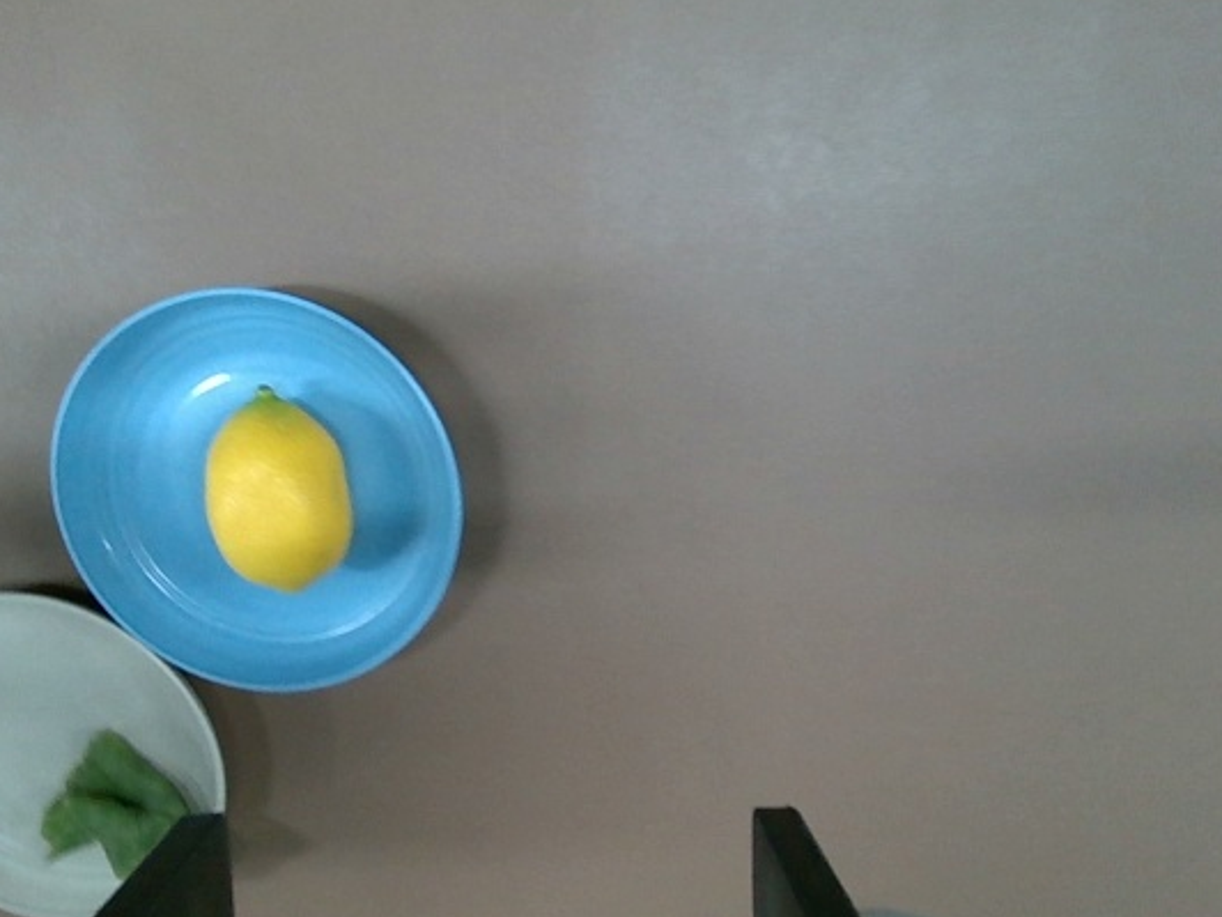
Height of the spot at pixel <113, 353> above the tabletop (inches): 1
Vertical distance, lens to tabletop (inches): 16
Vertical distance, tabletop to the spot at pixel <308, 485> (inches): 2
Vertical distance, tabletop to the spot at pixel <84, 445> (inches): 1
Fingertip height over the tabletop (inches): 11
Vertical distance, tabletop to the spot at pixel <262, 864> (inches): 0
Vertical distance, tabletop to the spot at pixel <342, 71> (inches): 0
